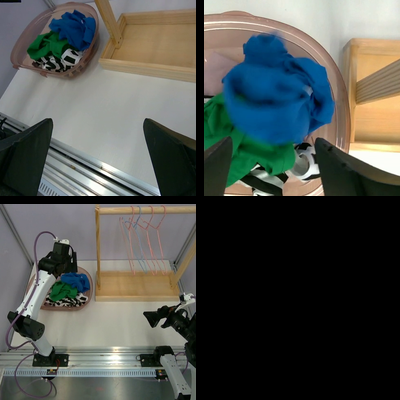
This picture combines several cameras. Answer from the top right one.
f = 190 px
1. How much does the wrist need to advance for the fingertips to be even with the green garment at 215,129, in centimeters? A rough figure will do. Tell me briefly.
Roughly 10cm.
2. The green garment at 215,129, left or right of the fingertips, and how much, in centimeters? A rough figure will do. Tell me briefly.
10cm left, more or less.
